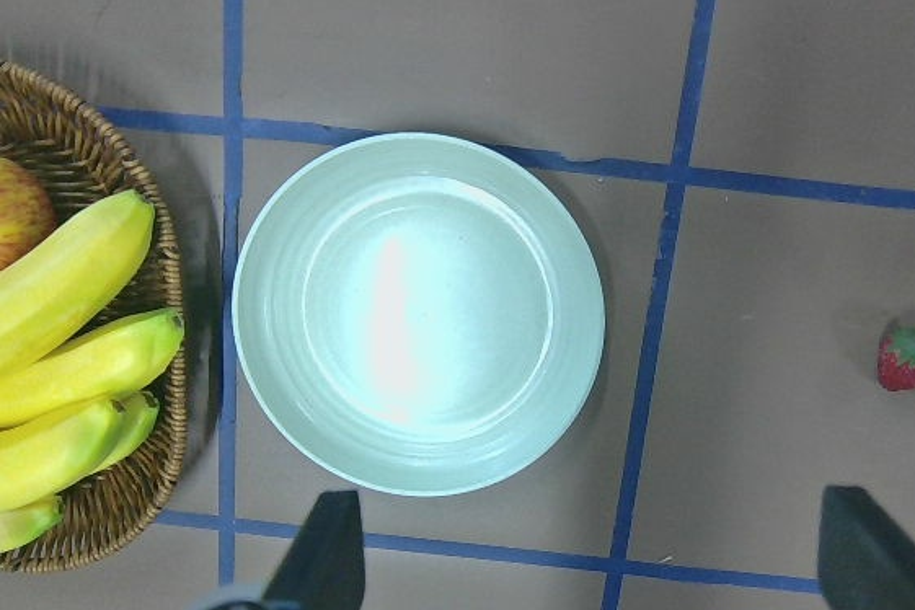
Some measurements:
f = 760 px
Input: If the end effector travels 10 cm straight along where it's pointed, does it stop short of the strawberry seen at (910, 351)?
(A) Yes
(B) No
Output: A
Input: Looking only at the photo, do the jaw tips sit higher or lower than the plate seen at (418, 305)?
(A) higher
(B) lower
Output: B
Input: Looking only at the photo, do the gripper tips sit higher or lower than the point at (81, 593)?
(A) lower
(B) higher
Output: B
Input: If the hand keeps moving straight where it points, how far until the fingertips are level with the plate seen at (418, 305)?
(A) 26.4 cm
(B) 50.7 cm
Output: A
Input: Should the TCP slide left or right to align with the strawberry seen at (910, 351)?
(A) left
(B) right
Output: B
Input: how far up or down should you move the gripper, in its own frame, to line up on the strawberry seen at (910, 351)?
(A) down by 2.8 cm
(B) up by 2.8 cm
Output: A
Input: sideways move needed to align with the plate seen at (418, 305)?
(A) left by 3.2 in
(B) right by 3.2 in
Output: A
